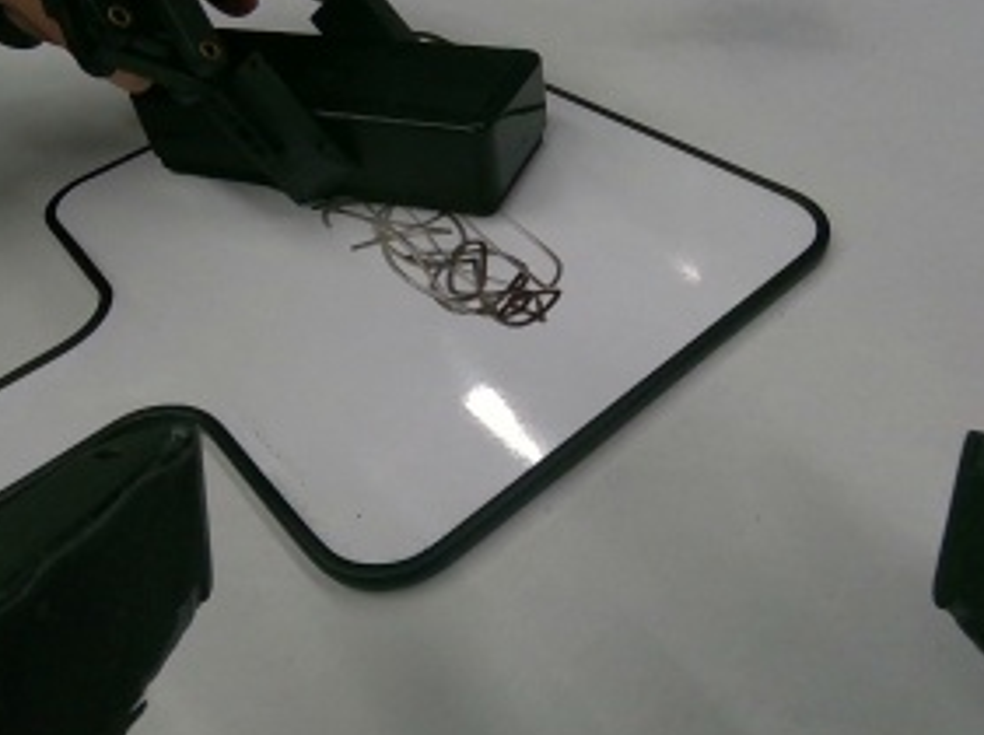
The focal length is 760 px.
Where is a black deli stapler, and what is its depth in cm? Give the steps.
Pixel: (365, 113)
Edges: (90, 72), (544, 101)
Size in pixels = sqrt((544 - 90)**2 + (101 - 72)**2) = 455 px
Real size ~ 12.2 cm
Distance = focal length * real size / size in pixels = 760 * 12.2 / 455 = 20.4 cm
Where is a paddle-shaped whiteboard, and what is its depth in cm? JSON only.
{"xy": [397, 414], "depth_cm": 17.8}
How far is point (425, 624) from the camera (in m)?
0.15
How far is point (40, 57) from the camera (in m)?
0.35
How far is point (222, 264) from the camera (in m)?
0.22
